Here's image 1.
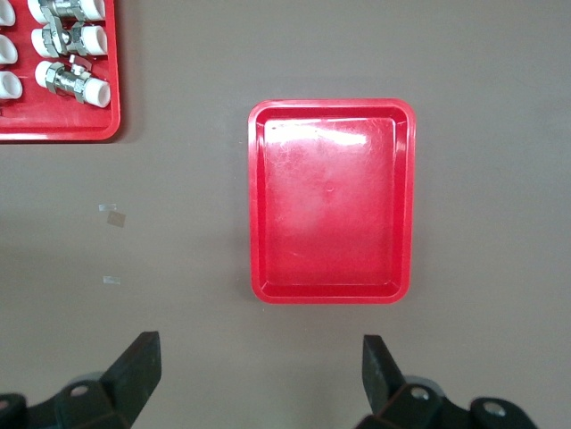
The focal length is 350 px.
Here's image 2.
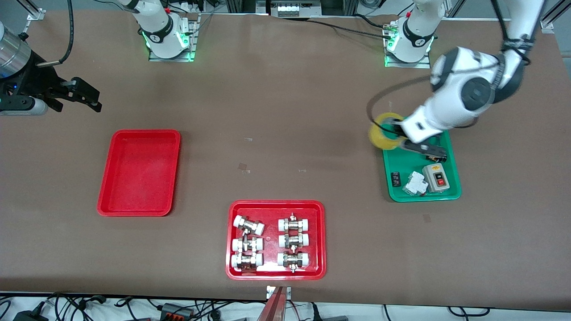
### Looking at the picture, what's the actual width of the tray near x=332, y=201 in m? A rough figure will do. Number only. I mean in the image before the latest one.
0.27

